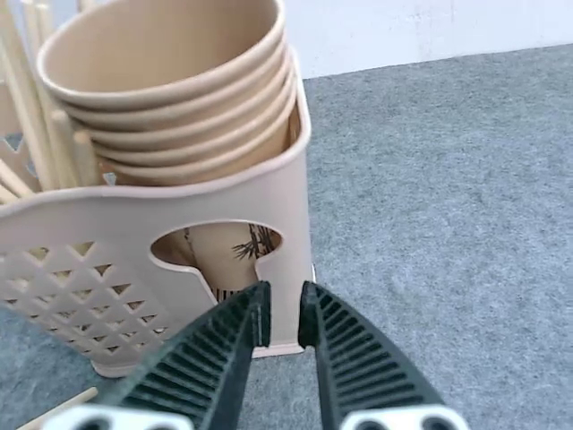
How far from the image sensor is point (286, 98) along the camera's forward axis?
12.4cm

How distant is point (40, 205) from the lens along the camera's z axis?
12.6 centimetres

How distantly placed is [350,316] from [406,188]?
0.239 meters

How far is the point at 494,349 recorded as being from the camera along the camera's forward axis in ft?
0.773

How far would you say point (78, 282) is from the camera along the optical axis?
16.3cm

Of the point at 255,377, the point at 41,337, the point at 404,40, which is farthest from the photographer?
the point at 404,40

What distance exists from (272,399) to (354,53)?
0.383m

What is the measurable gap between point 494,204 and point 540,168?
6.3 centimetres

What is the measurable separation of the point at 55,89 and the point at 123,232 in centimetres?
5.2

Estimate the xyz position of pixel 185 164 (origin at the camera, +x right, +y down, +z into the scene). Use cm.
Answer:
(-3.3, -1.5, 12.0)

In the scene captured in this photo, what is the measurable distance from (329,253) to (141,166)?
193 millimetres

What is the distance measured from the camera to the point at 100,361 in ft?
0.752

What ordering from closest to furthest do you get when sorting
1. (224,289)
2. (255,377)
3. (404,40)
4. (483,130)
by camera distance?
(224,289), (255,377), (483,130), (404,40)

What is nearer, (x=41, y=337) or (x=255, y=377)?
(x=255, y=377)

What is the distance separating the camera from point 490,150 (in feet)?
1.184

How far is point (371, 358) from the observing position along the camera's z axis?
99 millimetres

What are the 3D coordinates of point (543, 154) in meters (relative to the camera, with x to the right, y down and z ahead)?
(0.213, -0.053, 0.352)

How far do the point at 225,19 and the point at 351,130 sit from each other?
26.2 centimetres

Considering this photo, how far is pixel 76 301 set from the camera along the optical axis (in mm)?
175

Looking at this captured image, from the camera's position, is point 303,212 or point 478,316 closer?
point 303,212

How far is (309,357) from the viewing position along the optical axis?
0.242 meters

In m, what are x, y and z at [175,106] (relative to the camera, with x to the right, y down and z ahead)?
(-0.031, -0.028, 0.104)

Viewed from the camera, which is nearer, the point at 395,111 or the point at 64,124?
the point at 64,124
